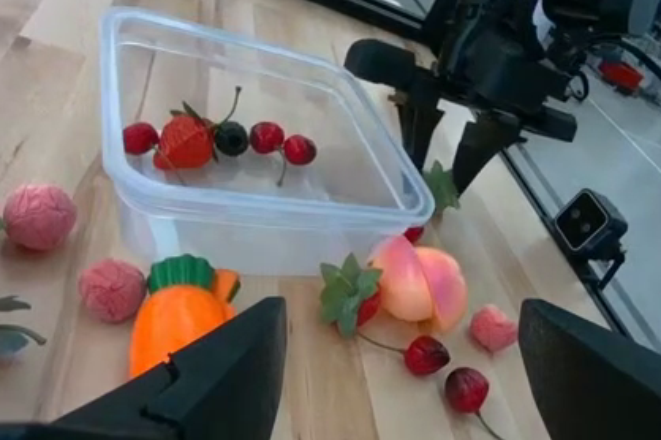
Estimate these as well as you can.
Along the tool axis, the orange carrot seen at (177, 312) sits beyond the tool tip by 3.2 in.
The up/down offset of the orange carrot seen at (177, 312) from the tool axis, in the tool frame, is 1.7 in down.
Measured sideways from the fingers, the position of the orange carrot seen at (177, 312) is 3.2 in to the left.
